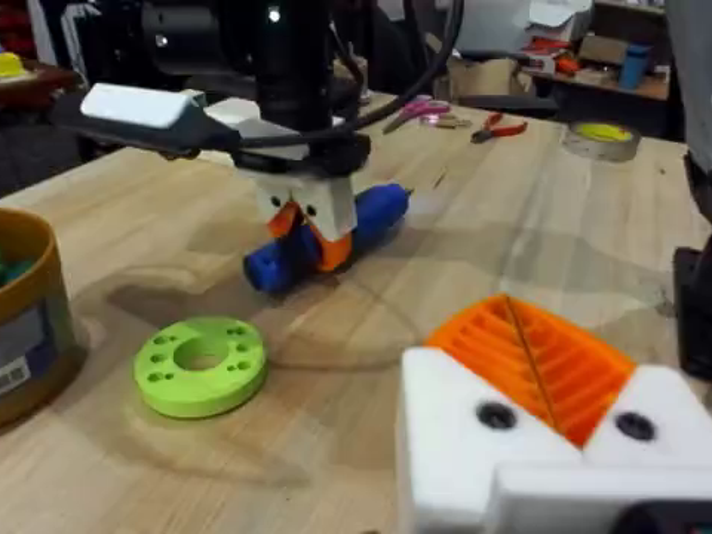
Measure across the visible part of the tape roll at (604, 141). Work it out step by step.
Actual size: about 10.3 cm
Opposite edges: (565, 135), (636, 147)
Size in pixels = sqrt((636 - 565)^2 + (147 - 135)^2) = 72 px
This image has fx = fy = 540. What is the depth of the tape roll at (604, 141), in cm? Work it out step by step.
Distance = focal length * actual size / size in pixels = 540 * 10.3 / 72 = 77.2 cm
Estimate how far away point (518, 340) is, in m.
0.144
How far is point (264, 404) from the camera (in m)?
0.368
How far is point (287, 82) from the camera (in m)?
0.349
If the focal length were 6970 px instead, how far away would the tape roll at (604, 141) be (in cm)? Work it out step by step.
Distance = focal length * actual size / size in pixels = 6970 * 10.3 / 72 = 997.1 cm
